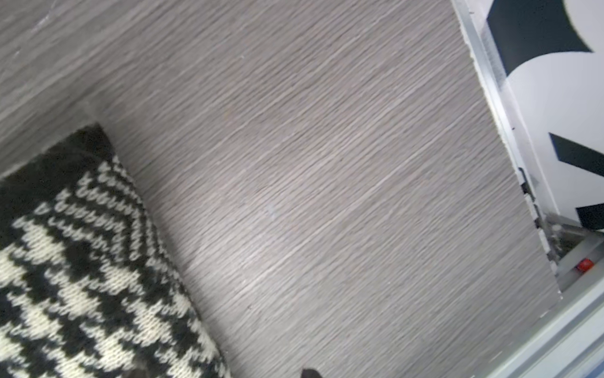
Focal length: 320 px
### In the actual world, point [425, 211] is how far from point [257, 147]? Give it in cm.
About 10.6 cm

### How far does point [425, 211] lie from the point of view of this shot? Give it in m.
About 0.200 m

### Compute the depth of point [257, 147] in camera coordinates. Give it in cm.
About 15.7 cm

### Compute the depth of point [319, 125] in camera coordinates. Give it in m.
About 0.168 m

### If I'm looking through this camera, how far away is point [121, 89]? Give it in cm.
About 12.9 cm

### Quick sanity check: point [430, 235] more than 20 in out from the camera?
No

